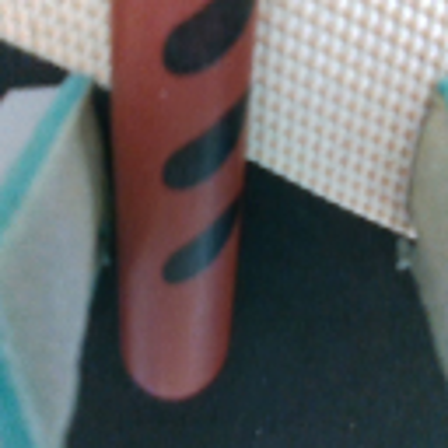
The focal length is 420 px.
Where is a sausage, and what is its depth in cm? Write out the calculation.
Position in the image: (183, 194)
Edges: (117, 199), (239, 199)
Apparent size = 239 - 117 = 122 px
Real size: about 1.6 cm
Depth = focal length * real size / apparent size = 420 * 1.6 / 122 = 5.5 cm
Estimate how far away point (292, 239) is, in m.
0.066
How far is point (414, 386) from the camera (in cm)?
7.9
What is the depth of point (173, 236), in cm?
5.2
